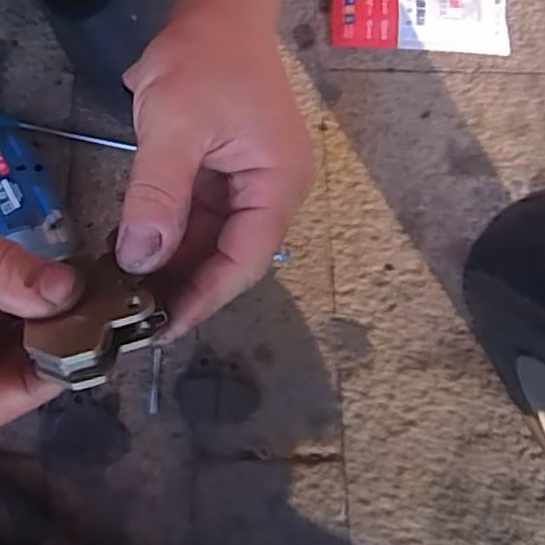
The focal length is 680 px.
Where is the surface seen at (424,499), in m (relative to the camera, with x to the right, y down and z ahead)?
(0.097, 0.146, 0.515)

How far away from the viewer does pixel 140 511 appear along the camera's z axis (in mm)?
484

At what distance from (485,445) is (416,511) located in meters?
0.067

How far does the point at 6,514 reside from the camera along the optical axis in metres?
0.458

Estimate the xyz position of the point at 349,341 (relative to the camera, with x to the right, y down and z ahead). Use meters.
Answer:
(0.053, 0.046, 0.526)

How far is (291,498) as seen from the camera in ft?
1.640

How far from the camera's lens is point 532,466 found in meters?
0.531

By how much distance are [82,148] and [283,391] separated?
235 millimetres

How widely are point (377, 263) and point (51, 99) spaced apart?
0.283 m

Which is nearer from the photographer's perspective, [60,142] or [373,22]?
[60,142]

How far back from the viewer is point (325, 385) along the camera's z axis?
51.8cm

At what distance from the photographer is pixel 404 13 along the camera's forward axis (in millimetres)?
568

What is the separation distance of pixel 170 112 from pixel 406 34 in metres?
0.394

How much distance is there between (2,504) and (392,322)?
0.297 metres

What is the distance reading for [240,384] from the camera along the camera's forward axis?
0.496 m

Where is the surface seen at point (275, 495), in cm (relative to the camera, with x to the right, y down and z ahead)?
(-0.2, 14.5, 49.9)

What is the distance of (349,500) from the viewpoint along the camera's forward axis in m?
0.504

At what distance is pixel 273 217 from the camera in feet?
0.805

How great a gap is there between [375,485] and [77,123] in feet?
1.107

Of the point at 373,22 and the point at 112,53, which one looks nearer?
the point at 112,53
